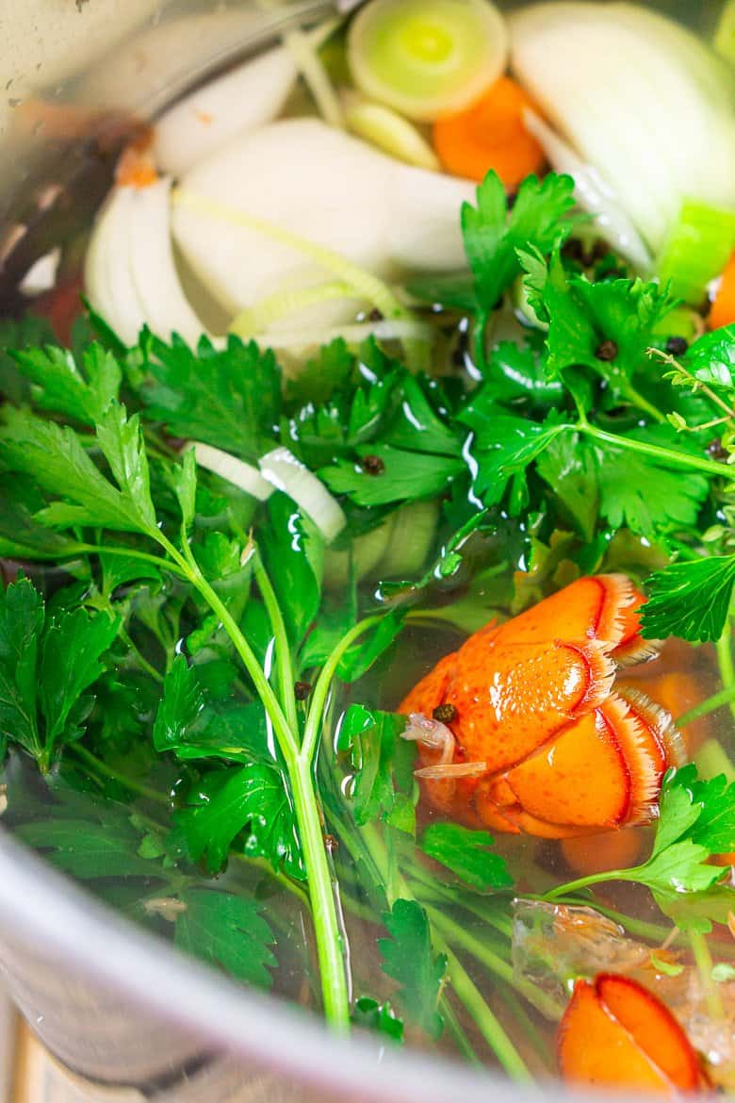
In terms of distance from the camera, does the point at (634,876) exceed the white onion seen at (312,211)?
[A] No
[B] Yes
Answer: [A]
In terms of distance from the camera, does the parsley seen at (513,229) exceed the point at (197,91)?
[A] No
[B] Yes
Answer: [A]
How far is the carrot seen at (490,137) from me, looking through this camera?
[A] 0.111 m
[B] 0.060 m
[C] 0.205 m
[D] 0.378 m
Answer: [D]
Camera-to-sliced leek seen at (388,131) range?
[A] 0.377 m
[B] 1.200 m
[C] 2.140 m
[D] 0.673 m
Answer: [A]
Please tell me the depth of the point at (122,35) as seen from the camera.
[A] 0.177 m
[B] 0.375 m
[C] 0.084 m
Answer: [B]
